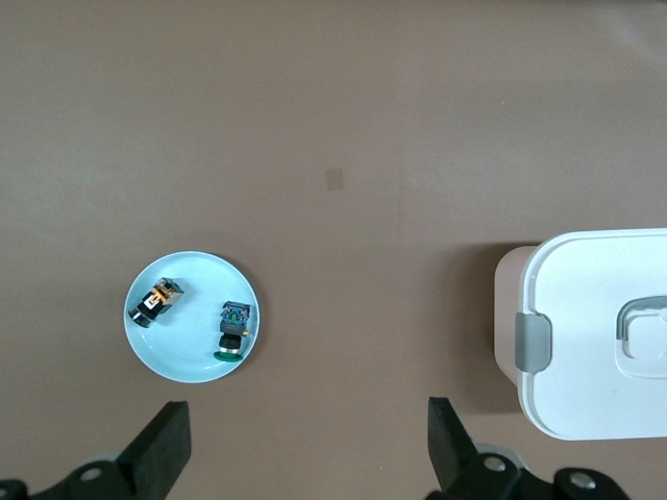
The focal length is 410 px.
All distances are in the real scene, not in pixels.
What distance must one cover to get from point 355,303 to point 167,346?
10.82 inches

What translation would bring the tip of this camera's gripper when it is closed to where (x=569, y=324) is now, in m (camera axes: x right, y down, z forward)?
(0.263, 0.014, 0.271)

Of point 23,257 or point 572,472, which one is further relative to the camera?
point 23,257

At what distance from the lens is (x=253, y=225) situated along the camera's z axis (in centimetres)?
56.7

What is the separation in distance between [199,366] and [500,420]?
1.485ft

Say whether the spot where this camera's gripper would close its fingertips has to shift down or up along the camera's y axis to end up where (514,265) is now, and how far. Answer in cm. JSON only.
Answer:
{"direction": "up", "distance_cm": 4.9}

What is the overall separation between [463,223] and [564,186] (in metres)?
0.158

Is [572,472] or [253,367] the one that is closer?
[572,472]

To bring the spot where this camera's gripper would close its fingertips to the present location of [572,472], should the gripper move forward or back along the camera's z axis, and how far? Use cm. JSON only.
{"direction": "back", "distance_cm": 6.5}

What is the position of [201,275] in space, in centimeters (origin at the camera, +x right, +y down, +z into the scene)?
(-18.9, 2.9, 56.5)

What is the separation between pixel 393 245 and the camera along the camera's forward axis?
22.74 inches

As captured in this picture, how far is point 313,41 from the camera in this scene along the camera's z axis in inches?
21.69

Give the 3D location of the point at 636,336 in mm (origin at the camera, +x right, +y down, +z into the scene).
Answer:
(328, 90, 439)

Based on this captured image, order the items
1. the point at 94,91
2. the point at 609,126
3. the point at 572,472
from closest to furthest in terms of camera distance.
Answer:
1. the point at 572,472
2. the point at 94,91
3. the point at 609,126

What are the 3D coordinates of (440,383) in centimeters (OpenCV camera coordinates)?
(15.3, 19.2, 59.6)

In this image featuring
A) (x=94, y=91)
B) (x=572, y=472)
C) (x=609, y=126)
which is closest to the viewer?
(x=572, y=472)

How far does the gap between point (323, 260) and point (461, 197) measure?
21.6 cm

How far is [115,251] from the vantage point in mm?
562

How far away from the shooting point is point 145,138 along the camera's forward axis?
1.809 feet

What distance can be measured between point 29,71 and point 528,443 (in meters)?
0.886

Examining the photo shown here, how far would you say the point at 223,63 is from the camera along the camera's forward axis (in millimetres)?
548

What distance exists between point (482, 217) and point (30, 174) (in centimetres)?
63.2

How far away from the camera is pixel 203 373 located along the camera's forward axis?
0.569 m

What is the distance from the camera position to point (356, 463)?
60.0 centimetres

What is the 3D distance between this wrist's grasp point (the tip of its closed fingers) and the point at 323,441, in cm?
48.1

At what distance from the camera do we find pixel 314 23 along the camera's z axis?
21.62 inches
